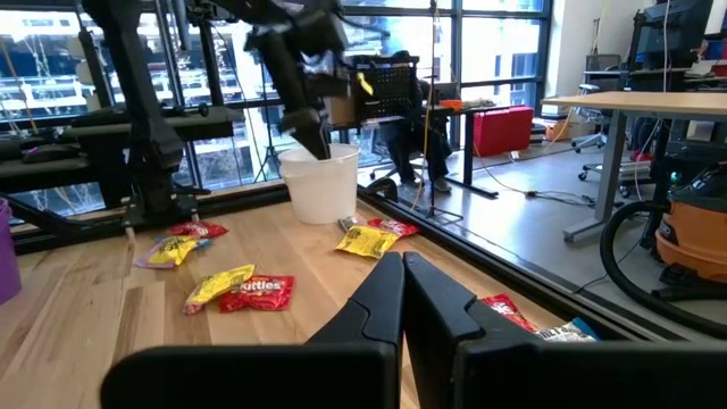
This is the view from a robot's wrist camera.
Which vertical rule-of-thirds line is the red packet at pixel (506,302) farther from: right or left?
left
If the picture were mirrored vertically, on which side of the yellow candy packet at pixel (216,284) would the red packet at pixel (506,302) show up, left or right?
right
